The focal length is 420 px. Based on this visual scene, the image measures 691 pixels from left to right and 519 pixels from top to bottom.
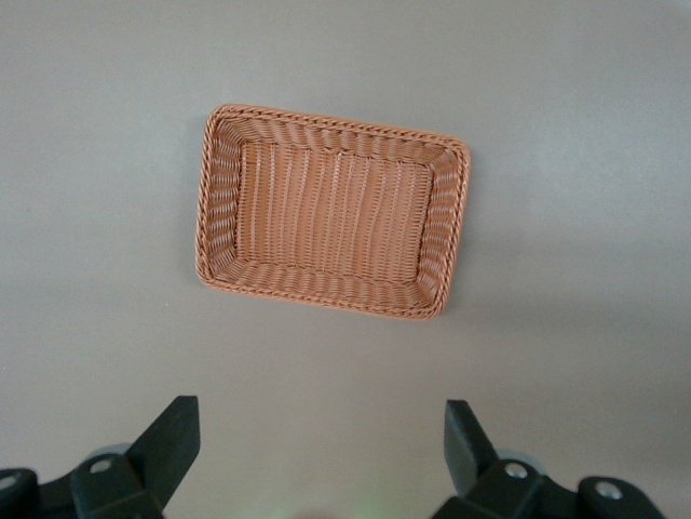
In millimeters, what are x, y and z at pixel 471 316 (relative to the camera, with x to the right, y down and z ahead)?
(184, 78, 630)

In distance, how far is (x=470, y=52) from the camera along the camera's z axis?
568 millimetres

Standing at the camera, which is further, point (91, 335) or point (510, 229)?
point (91, 335)

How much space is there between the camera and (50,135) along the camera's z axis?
0.602m

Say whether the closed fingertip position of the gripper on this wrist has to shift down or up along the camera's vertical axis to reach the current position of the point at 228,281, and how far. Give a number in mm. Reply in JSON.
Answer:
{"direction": "up", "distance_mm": 38}

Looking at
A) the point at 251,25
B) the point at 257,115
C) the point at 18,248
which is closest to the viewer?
the point at 257,115

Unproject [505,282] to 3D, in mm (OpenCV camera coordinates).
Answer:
(233, 28, 620)

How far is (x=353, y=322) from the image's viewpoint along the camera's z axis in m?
0.637

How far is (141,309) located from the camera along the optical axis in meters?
0.643

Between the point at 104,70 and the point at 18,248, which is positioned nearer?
the point at 104,70

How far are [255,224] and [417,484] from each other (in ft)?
1.613

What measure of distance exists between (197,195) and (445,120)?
0.372 m

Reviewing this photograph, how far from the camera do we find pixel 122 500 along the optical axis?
89mm

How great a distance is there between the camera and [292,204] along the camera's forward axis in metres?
0.605

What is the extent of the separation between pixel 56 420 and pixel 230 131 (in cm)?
55.2

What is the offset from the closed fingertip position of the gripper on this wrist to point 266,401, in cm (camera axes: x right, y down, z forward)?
(-12.1, 15.6, 49.9)

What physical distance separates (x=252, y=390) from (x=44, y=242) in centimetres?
38.8

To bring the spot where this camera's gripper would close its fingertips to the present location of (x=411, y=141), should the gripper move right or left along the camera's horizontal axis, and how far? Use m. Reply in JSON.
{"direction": "right", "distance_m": 0.091}

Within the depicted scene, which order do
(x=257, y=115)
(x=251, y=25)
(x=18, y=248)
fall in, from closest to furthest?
(x=257, y=115), (x=251, y=25), (x=18, y=248)

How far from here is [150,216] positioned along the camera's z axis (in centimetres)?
61.9

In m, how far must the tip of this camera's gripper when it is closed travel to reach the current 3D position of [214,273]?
0.450

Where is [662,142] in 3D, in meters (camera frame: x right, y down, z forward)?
(0.439, -0.171, 0.580)

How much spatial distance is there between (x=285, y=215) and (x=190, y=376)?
29.9 cm

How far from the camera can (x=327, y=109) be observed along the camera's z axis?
58.5 cm

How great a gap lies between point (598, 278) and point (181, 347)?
641 millimetres

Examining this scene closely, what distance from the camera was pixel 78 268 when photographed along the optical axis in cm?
63.5

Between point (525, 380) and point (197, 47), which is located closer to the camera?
point (197, 47)
